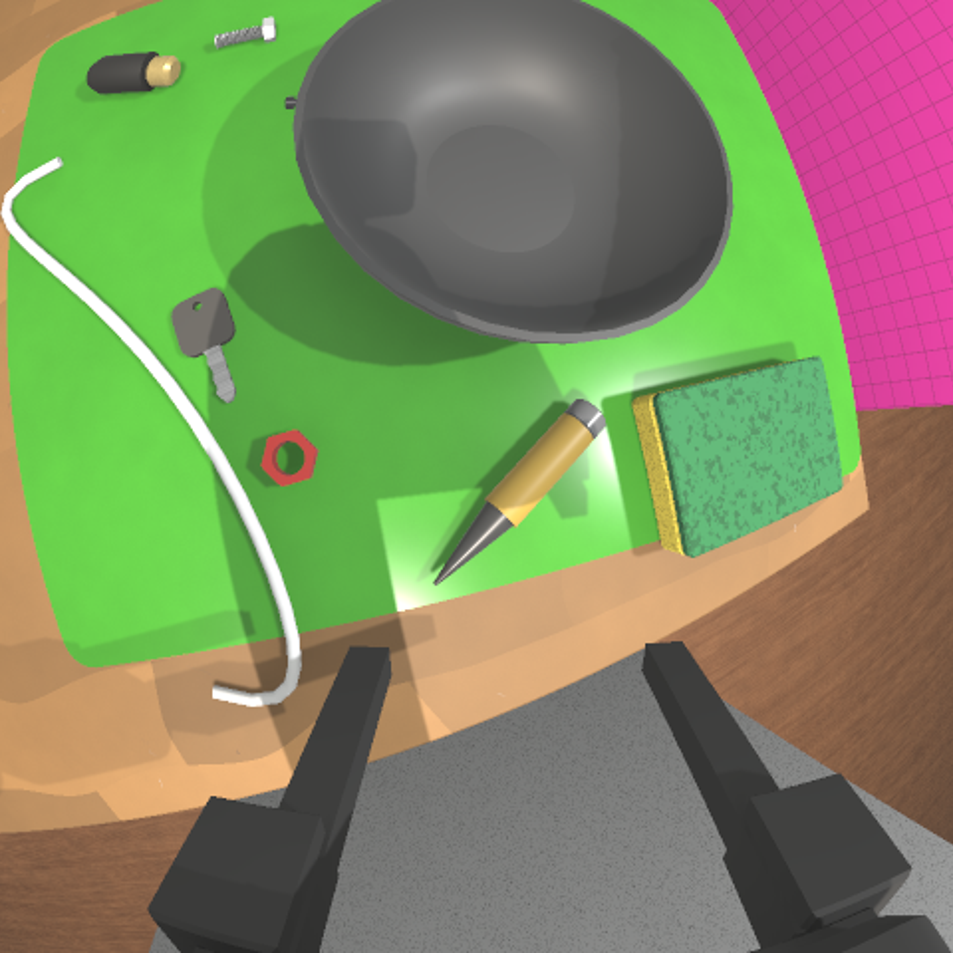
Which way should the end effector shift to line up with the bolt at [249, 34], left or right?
From the hand's current position, the bolt at [249, 34] is to the left.
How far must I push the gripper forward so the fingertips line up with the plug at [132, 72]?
The plug at [132, 72] lies ahead of the gripper tips, along the gripper axis, by 6 centimetres.
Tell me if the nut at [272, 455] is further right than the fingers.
nope
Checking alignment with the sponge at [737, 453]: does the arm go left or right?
To reach the sponge at [737, 453], the hand has to go right.
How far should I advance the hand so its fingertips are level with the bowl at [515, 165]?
In the pointing direction, the distance still to close between the jaws and the bowl at [515, 165] is 10 centimetres.
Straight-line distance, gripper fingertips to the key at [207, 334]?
The distance from the fingertips to the key at [207, 334] is 17 centimetres.
